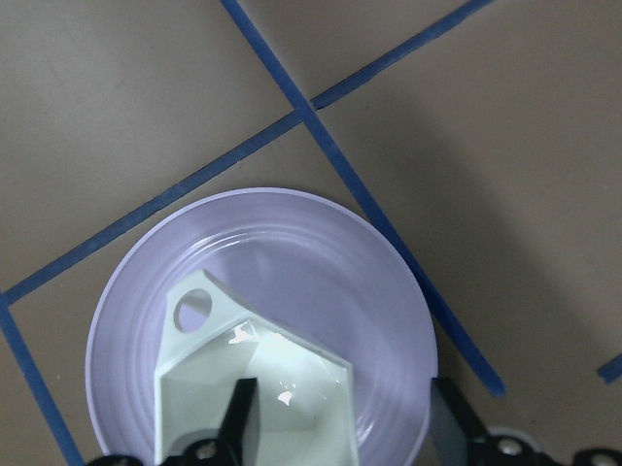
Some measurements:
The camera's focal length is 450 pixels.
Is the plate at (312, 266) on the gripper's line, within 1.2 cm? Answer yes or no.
No.
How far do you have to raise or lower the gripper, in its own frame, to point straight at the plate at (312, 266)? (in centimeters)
2.5 cm up.
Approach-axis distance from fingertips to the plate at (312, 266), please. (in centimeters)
12.4 cm.
